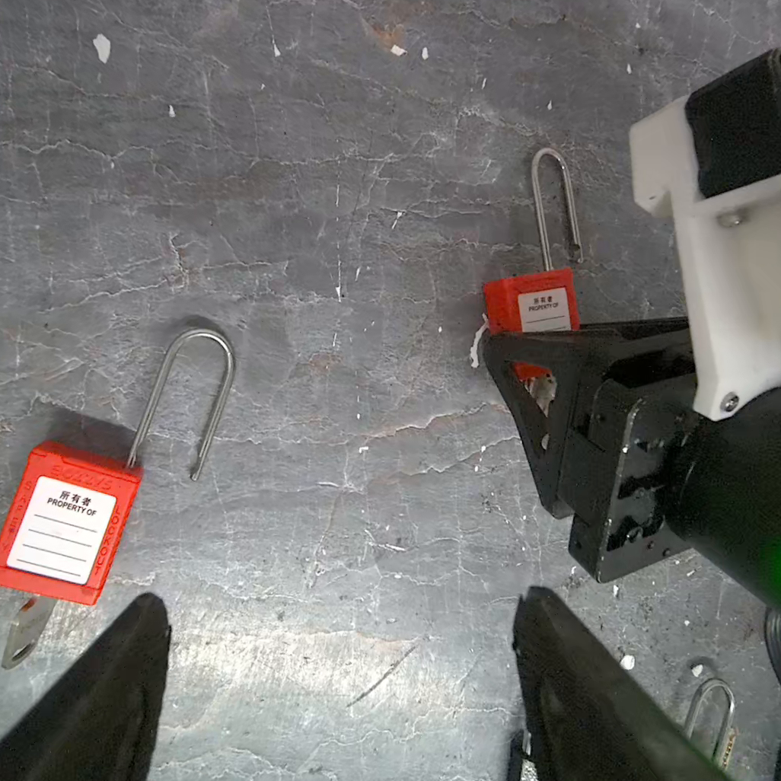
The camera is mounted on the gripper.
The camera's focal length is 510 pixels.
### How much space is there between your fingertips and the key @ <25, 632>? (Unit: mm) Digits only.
154

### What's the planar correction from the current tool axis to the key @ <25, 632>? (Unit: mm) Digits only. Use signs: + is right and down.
(-114, 85)

